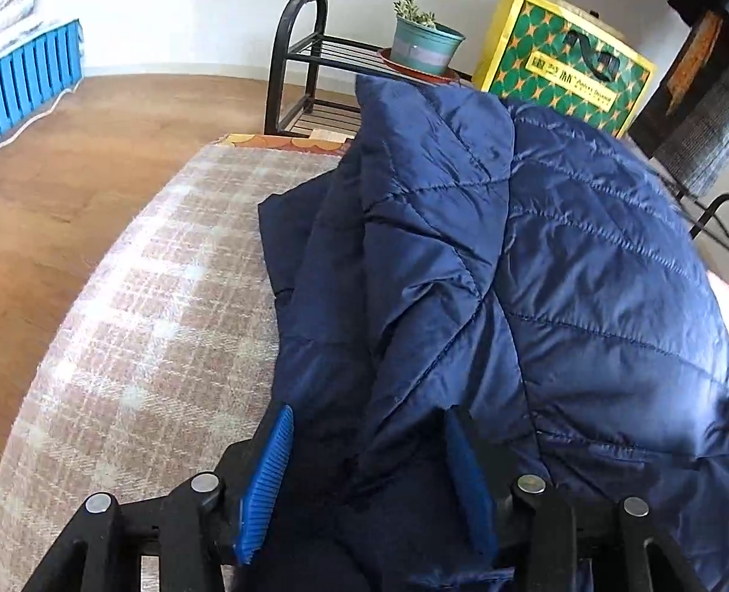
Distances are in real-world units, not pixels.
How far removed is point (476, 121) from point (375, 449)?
19.8 centimetres

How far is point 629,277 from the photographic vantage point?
0.157m

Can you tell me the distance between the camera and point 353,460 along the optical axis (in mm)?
122

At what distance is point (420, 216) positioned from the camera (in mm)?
158

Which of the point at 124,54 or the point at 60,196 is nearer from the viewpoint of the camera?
the point at 60,196

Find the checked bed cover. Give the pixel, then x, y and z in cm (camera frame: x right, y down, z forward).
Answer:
[152, 323], at (-11.2, 1.3, 17.4)

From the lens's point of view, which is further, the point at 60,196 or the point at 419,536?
the point at 60,196

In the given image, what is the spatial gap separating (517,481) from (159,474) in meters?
0.139

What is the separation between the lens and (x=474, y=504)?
0.257ft

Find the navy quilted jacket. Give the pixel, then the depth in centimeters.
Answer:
(575, 299), 14.9 centimeters

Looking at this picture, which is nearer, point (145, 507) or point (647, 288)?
point (145, 507)

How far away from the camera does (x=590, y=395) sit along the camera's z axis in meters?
0.129

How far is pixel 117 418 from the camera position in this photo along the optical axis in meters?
0.139

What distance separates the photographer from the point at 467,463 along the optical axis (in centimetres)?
8.9

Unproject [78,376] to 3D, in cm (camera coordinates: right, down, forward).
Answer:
(-14.9, 3.9, 14.8)

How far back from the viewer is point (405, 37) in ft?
2.100

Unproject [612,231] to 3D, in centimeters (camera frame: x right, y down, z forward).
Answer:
(13.9, -3.8, 17.3)

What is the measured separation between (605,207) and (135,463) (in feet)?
0.917

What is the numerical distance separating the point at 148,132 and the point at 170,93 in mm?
292
